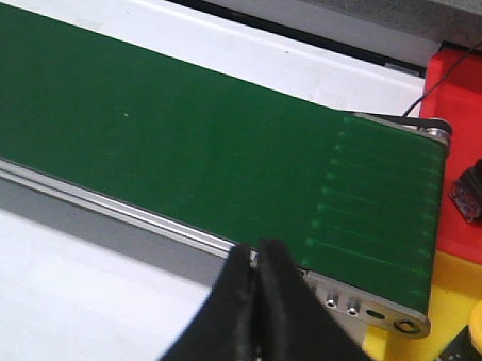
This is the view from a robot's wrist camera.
- How far forward of the tool tip is the green conveyor belt seen at (237, 159), along the tool axis?
A: 26 centimeters B: 51 centimeters C: 13 centimeters
- A
